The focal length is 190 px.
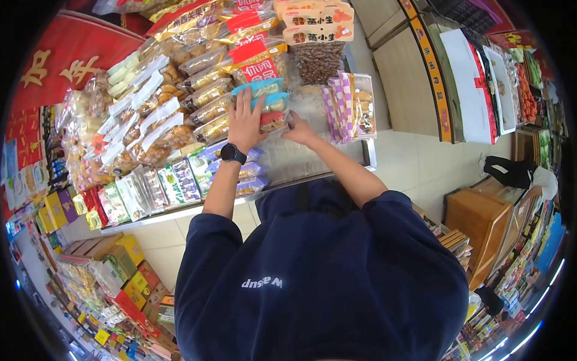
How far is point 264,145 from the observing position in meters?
0.66

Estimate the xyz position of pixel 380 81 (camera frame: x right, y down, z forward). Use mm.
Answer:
(735, -796, 1215)

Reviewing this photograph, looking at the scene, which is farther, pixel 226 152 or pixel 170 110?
pixel 170 110

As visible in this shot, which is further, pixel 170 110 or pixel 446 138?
pixel 446 138

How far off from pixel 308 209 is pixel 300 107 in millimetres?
372

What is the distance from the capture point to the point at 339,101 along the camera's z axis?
19.21 inches

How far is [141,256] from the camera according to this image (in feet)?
5.53

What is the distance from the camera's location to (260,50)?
1.255 feet

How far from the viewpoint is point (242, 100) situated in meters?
0.46

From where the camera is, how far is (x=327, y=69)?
0.51 m

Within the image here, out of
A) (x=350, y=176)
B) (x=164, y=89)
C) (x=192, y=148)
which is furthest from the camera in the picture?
(x=192, y=148)

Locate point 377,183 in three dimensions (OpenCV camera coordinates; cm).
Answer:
(19.7, 0.7, 38.1)

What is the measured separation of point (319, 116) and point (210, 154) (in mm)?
391

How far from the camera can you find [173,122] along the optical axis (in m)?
0.44

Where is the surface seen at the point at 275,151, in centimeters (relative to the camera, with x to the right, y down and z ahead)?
(-4.6, -10.3, 66.0)

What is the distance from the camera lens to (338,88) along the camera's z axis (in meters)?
0.48

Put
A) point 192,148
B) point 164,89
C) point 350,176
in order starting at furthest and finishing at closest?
point 192,148 > point 164,89 > point 350,176

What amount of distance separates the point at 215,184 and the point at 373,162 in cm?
51.5

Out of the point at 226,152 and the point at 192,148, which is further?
the point at 192,148

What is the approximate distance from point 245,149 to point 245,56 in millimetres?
241

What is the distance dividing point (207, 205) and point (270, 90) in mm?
352

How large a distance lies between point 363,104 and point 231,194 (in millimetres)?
426

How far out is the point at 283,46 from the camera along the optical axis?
1.264 ft
